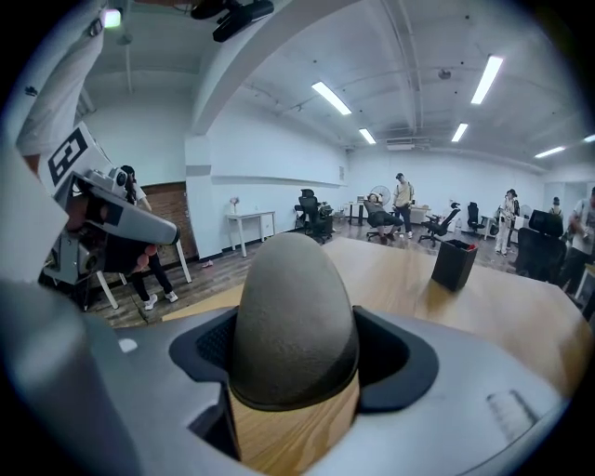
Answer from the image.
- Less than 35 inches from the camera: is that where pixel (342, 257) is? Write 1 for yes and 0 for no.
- 1
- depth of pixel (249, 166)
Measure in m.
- 2.774 meters from the camera.
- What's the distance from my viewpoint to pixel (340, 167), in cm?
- Roughly 545.8 centimeters.
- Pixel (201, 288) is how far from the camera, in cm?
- It's about 160.7 centimeters away.
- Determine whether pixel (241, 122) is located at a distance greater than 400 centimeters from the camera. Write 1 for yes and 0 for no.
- 0
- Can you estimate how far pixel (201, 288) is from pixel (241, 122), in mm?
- They're about 3230 millimeters apart.
